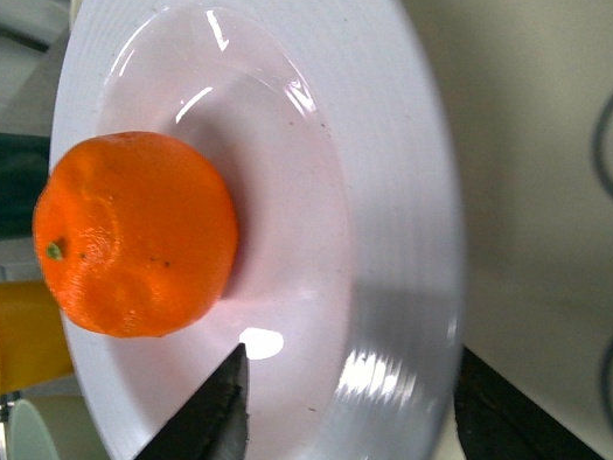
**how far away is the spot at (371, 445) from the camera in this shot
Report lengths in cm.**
Roughly 10.5 centimetres.

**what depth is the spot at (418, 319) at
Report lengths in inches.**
Roughly 3.8 inches.

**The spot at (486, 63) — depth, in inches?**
Roughly 4.4 inches.

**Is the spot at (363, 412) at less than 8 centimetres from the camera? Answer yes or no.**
No.

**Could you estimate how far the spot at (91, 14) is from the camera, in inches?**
Roughly 7.5 inches.

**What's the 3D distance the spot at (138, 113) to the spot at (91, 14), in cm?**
Roughly 4.3 centimetres.

